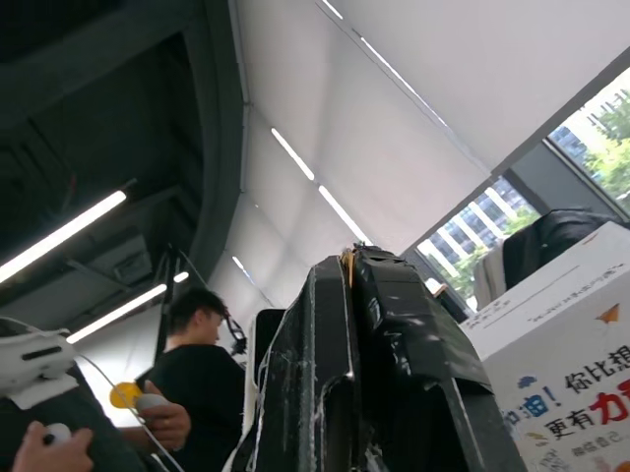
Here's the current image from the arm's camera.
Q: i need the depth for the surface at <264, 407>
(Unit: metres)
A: About 0.061 m from the camera.
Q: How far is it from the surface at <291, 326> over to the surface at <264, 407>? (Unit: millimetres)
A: Looks like 15 mm.
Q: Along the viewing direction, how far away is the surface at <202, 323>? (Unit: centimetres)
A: 124.4 cm.
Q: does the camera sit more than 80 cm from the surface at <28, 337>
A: No.
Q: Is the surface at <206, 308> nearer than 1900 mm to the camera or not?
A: Yes.
